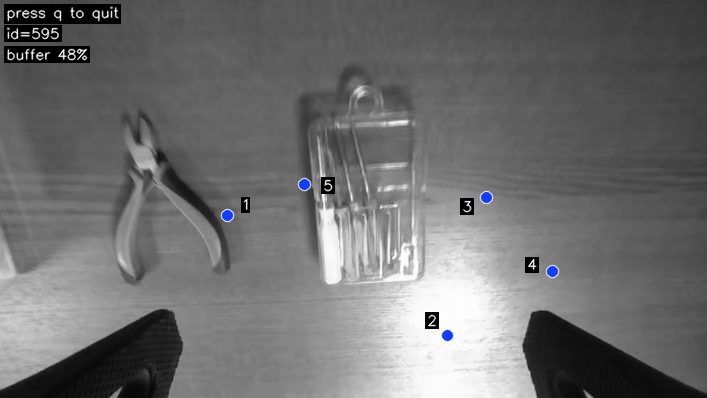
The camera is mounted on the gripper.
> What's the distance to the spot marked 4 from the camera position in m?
0.277
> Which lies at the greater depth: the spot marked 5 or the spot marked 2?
spot marked 2
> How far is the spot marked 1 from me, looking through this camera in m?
0.243
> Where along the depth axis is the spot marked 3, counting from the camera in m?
0.253
